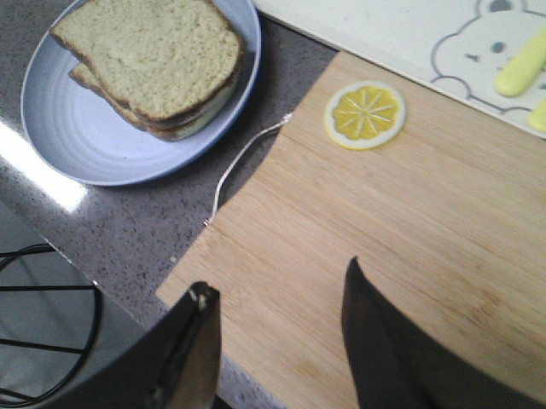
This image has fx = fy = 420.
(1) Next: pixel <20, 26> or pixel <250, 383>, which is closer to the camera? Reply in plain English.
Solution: Pixel <250, 383> sits closer.
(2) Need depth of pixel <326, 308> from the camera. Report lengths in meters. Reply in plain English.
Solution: Around 0.276 meters.
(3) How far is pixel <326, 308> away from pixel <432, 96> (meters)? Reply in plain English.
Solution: Close to 0.170 meters.
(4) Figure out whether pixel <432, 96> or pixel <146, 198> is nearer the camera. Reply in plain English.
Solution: Pixel <432, 96>.
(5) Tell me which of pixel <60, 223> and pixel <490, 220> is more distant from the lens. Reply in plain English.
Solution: Farther: pixel <60, 223>
